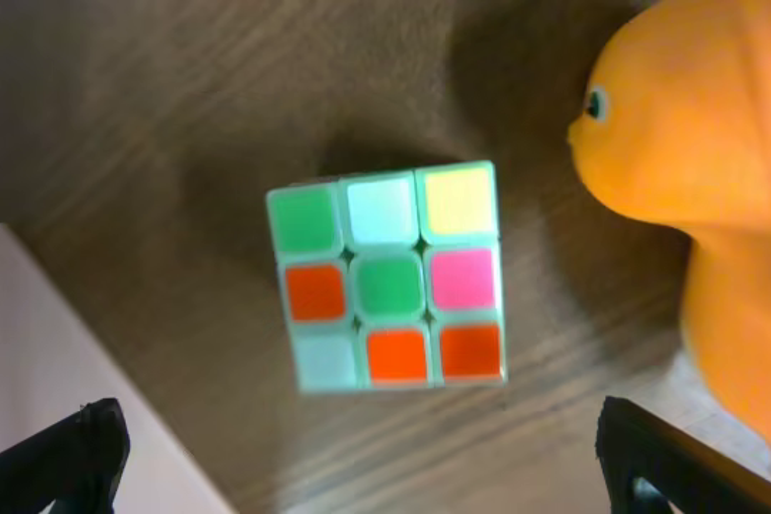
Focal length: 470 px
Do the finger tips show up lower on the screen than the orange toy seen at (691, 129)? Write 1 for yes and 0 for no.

1

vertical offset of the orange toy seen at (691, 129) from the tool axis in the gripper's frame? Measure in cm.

5.4 cm up

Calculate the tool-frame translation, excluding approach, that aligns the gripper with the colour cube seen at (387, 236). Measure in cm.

0.9 cm to the right and 2.7 cm up

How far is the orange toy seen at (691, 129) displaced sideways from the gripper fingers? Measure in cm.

7.7 cm to the right

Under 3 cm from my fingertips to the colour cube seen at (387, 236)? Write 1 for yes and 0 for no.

0

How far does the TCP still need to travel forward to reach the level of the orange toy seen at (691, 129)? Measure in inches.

~1.4 in

